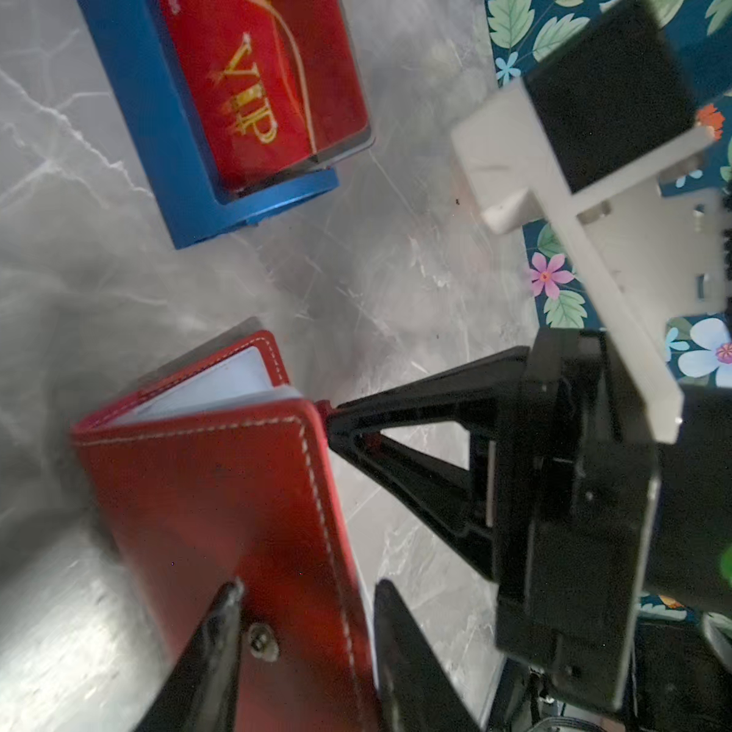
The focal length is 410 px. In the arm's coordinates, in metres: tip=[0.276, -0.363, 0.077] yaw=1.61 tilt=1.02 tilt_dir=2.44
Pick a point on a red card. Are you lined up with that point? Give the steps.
Red card: at (268, 83)
Going straight down, the gripper lands at: (177, 558)
Error right in the image: about -0.007 m (measured in the arm's xy plane; from this camera angle, the point appears right of the landing spot)
Error up in the image: about 0.137 m
Image right, in the arm's axes = (cos(yaw), sin(yaw)) = (cos(1.61), sin(1.61)) = (-0.039, 0.999)
Image up, in the arm's axes = (-sin(yaw), cos(yaw)) = (-0.999, -0.039)
Move = error right * image right + error up * image up = -0.007 * (-0.039, 0.999) + 0.137 * (-0.999, -0.039) = (-0.137, -0.012) m
Target = tip + move = (0.276, -0.363) + (-0.137, -0.012) = (0.139, -0.375) m
Length of the move = sqrt((-0.137)^2 + (-0.012)^2) = 0.138 m
Lined up (within 0.02 m)? 0.138 >= 0.02, so no
